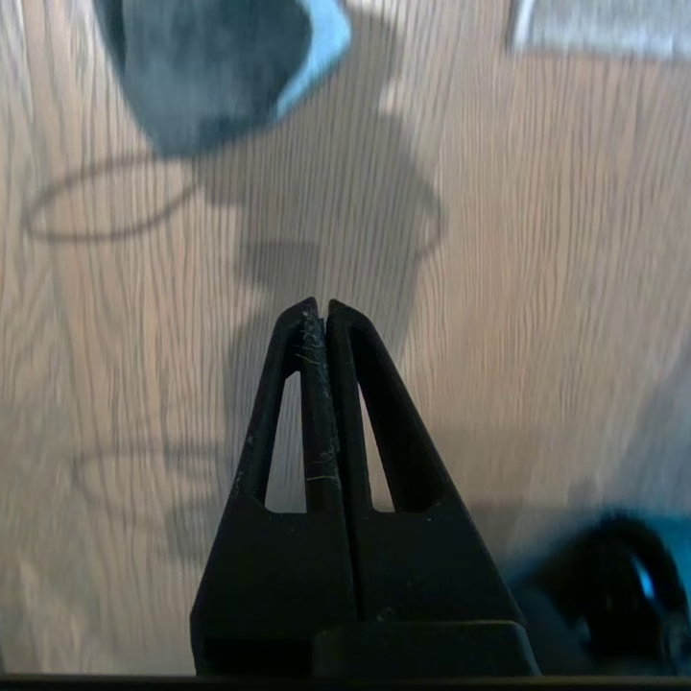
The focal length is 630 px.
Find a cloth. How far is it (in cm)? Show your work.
Pixel: (212, 66)
Endpoints: (118, 78), (324, 78)
Span in pixels = 324 − 118 = 206 px
Physical span ≈ 12.0 cm
Distance from the camera = focal length × physical span / span in pixels = 630 × 12.0 / 206 = 36.7 cm
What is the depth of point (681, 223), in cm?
42.8
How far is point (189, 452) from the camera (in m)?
0.518
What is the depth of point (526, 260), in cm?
44.0
